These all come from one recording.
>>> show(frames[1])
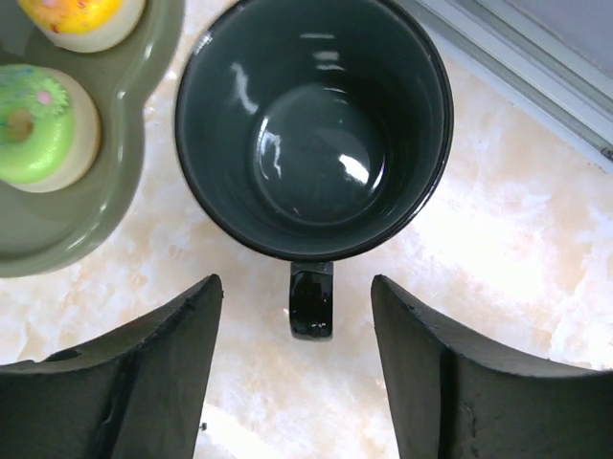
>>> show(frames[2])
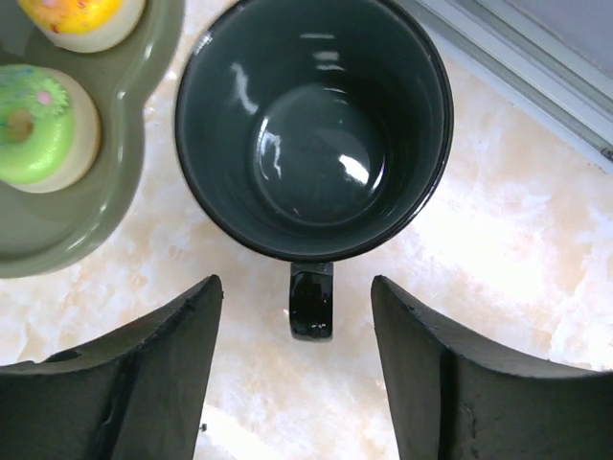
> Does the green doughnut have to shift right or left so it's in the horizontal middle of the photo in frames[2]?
right
